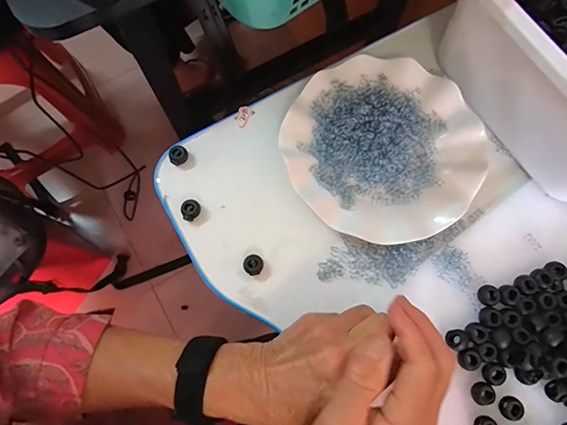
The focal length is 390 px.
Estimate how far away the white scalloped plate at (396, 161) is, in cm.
37.0
